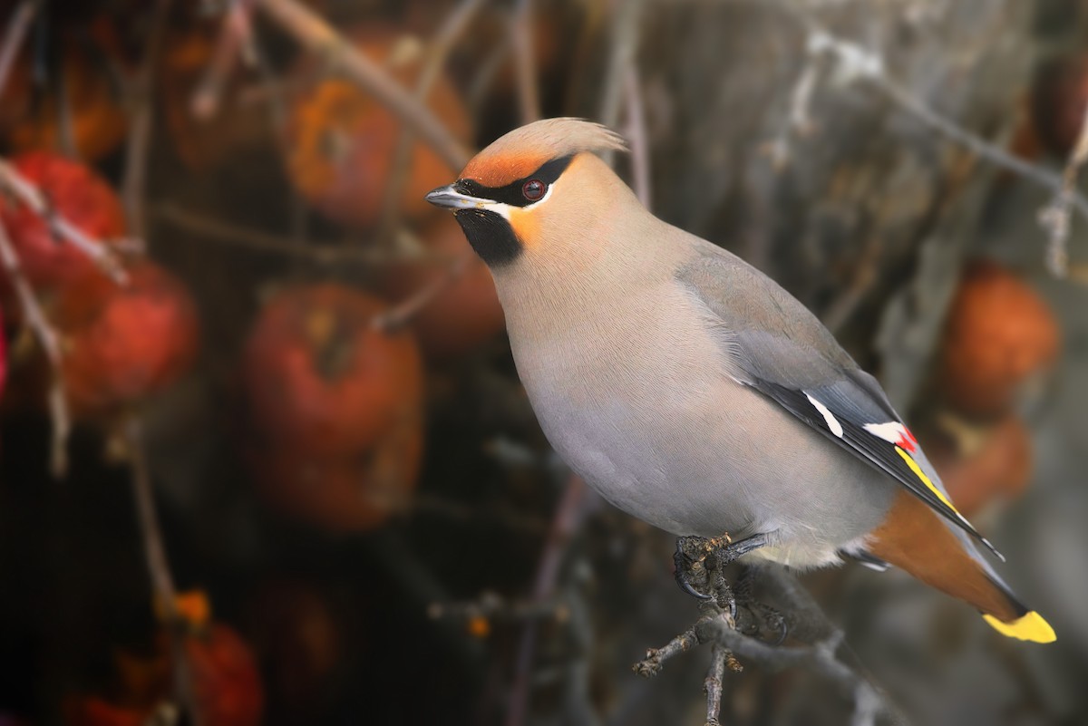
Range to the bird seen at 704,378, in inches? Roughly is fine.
Roughly 16 in.
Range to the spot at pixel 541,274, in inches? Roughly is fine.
Roughly 15 in.
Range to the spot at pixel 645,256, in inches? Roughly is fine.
Roughly 16 in.
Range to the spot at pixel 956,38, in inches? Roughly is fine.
Roughly 21 in.
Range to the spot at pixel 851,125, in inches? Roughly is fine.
Roughly 21 in.
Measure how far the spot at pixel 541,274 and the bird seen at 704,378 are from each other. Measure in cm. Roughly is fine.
Somewhere around 4 cm.
